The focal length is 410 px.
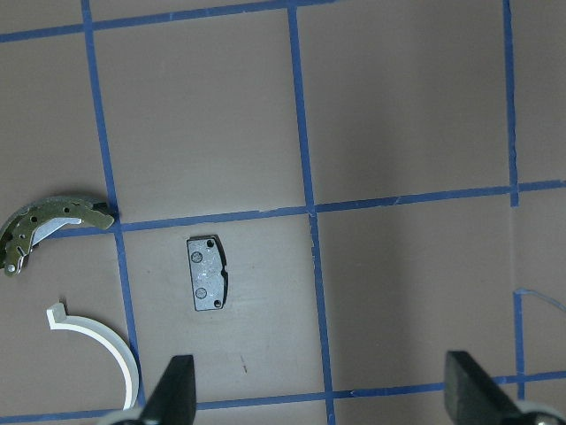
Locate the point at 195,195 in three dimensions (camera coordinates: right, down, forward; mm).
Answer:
(-109, -23, 495)

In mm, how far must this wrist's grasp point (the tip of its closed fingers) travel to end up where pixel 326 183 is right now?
345

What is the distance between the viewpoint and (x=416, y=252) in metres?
0.497

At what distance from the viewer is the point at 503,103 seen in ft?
1.562

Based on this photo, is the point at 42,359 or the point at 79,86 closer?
the point at 79,86

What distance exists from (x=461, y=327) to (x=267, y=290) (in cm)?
24.3

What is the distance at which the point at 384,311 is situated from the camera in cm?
50.6

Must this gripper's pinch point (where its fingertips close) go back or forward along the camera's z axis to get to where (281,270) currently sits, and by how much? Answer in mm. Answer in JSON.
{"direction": "forward", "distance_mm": 343}

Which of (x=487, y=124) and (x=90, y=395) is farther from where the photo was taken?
(x=90, y=395)

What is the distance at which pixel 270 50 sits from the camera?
475 millimetres

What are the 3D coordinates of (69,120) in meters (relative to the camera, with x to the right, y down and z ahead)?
(-0.257, -0.111, 0.488)

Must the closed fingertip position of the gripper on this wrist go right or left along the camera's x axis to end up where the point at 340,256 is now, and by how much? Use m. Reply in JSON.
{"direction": "right", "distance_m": 0.055}

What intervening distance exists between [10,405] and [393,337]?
50.2cm

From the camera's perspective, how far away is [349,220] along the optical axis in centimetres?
49.4

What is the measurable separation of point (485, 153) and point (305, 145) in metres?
0.211

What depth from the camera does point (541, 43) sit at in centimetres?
46.8

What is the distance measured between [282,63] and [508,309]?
1.321ft

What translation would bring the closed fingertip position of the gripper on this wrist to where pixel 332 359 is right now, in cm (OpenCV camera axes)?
(4.7, 12.5, 35.3)

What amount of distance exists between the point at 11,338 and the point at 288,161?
1.372 feet

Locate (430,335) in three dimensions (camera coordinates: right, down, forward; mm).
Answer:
(179, 150, 508)

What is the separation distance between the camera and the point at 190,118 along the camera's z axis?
0.485 m

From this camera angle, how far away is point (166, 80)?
48.1 centimetres

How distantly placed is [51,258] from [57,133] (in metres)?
0.154

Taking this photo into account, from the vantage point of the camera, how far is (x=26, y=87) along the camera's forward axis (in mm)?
485
